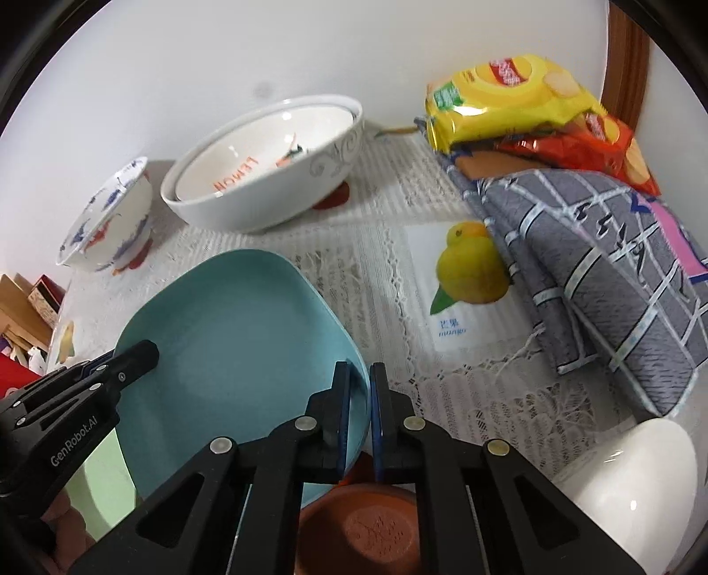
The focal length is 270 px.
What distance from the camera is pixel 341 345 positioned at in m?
0.130

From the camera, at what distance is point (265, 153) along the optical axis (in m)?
0.264

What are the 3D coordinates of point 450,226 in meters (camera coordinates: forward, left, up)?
(0.186, -0.066, 0.055)

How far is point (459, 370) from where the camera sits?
5.47 inches

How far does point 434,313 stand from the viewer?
159mm

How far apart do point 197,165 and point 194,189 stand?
0.036m

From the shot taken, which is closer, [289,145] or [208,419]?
[208,419]

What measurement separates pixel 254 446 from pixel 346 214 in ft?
0.609

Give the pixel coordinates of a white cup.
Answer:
(636,482)

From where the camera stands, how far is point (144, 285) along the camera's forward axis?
0.710 ft

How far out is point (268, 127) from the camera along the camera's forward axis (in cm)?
25.3

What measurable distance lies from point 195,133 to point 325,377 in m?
0.345

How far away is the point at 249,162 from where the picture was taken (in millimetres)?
263

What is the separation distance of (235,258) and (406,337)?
0.111 m

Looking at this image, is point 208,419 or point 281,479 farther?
point 208,419

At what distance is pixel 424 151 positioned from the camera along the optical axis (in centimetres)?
25.4

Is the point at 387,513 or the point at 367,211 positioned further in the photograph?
the point at 367,211

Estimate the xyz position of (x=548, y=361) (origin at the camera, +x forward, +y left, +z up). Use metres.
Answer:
(0.129, -0.110, -0.035)
